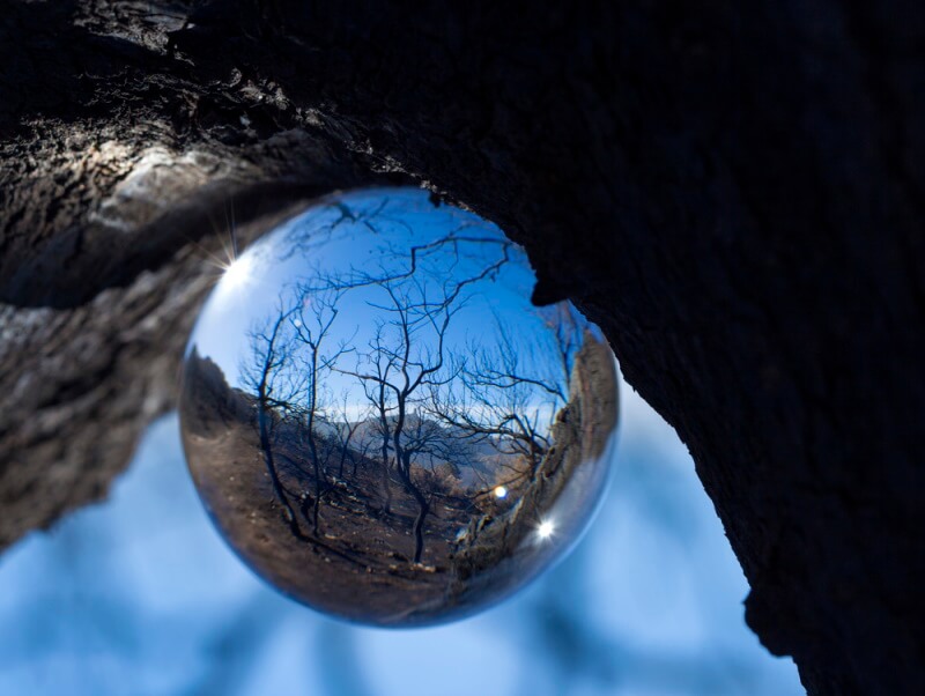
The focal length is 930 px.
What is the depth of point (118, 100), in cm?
19.9
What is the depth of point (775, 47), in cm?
11.1
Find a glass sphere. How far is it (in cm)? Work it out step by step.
Position in the image: (396, 411)
Edge pixels: (229, 265), (559, 556)
Size in pixels = √((559 - 229)² + (556 - 265)²) = 440 px
True size ≈ 8.0 cm
Distance from the camera = focal length · true size / size in pixels = 930 · 8.0 / 440 = 16.9 cm
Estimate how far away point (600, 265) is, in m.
0.14
